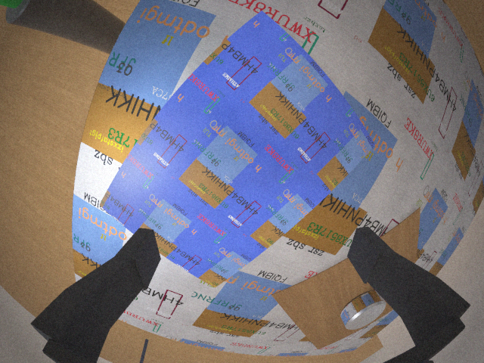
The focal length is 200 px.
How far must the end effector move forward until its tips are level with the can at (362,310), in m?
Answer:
0.072 m
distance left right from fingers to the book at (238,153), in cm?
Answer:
left by 1.0 cm
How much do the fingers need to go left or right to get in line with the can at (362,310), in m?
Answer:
right by 0.190 m
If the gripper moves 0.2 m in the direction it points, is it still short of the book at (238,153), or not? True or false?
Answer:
false
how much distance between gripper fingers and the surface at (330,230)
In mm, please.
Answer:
151 mm
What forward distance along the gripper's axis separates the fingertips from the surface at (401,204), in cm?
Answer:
10.6 cm
